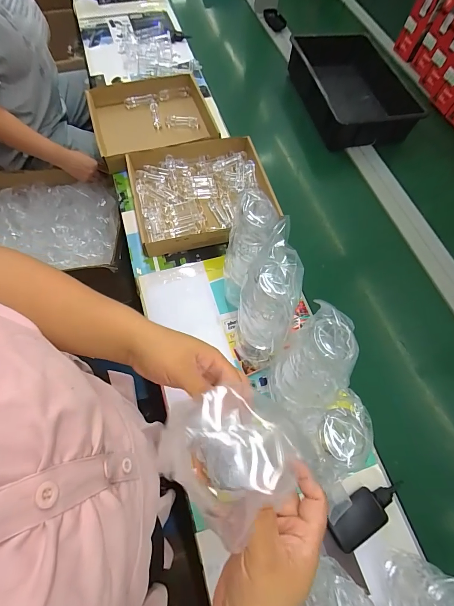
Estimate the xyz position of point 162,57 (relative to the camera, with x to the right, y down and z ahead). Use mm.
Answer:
(-200, -763, 966)

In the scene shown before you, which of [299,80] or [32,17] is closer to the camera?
[32,17]

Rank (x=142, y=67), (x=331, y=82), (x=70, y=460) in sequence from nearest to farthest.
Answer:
1. (x=70, y=460)
2. (x=142, y=67)
3. (x=331, y=82)

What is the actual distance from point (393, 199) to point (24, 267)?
871 millimetres

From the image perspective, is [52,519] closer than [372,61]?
Yes

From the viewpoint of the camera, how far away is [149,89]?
918 mm

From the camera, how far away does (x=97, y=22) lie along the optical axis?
3.586 feet

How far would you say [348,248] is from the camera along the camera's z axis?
97.0 cm

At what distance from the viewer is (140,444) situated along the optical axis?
1.319ft

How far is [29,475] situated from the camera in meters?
0.198

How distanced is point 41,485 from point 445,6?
1.491m

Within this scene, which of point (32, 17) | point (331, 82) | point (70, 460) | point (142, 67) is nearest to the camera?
point (70, 460)

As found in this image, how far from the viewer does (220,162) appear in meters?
0.801

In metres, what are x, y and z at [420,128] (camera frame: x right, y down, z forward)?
(0.631, -0.570, 1.035)

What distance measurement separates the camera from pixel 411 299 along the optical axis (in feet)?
2.669

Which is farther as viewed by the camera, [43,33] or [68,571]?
[43,33]

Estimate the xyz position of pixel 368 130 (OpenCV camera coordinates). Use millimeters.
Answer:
(387, -474, 868)

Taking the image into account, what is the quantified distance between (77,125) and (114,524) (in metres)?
1.250

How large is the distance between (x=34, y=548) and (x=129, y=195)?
2.358 feet

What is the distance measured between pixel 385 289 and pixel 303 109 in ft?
2.202

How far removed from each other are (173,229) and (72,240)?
40.1 centimetres

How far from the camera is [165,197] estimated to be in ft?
2.508

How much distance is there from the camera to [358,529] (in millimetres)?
513
